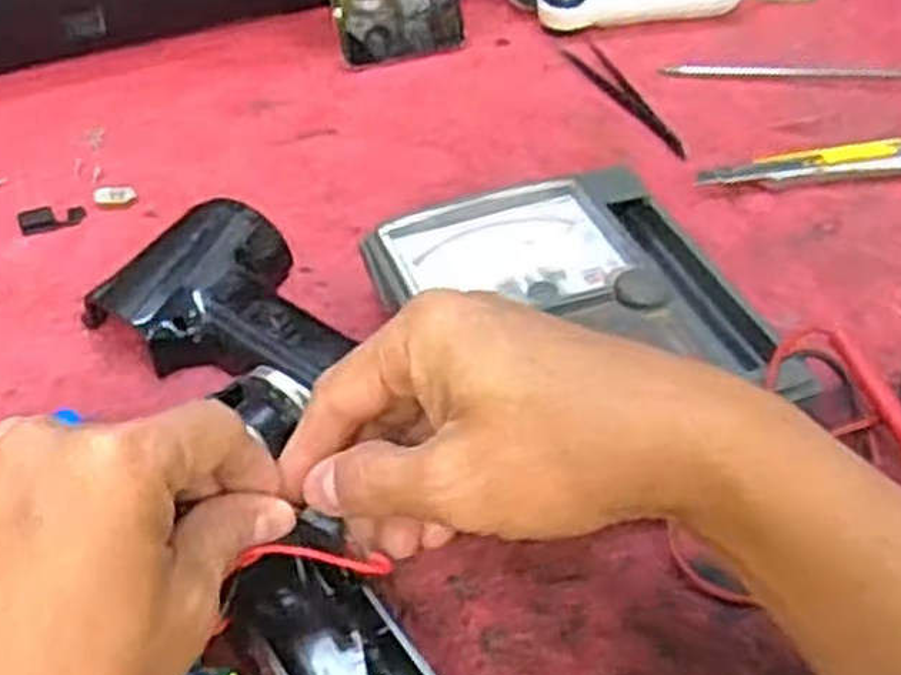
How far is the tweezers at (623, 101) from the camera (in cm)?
57.2
